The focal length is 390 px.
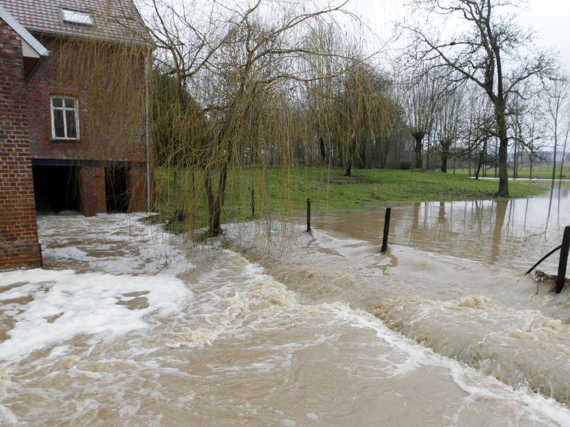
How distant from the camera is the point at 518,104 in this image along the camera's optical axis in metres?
27.7

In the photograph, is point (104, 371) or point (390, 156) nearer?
point (104, 371)

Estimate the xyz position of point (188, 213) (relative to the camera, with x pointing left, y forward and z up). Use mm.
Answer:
(1815, 7201, 1)

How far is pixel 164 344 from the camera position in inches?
190

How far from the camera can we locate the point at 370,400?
3778 millimetres

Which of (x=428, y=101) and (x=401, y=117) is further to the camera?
(x=428, y=101)

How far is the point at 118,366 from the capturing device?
4263 millimetres

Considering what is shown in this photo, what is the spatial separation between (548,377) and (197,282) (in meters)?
5.58

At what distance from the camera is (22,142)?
266 inches

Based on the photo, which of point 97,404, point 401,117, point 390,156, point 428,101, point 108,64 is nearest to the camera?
point 97,404

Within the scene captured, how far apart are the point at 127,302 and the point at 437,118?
40.1m

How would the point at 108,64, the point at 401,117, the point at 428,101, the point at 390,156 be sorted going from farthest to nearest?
the point at 390,156 > the point at 428,101 > the point at 401,117 > the point at 108,64

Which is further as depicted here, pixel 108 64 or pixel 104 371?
pixel 108 64

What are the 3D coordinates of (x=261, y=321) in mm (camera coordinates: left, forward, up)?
(340, 5604, -1576)

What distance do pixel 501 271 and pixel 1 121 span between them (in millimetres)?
9238

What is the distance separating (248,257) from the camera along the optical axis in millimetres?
9321

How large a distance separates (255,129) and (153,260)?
4301 millimetres

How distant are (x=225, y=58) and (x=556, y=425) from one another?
692cm

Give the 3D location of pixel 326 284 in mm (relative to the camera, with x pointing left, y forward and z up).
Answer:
(-752, 6961, -1272)

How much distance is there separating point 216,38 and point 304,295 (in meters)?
5.14

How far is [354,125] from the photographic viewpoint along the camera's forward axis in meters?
6.58

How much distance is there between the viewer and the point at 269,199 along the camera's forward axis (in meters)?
6.93

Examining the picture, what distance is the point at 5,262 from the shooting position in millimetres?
6813
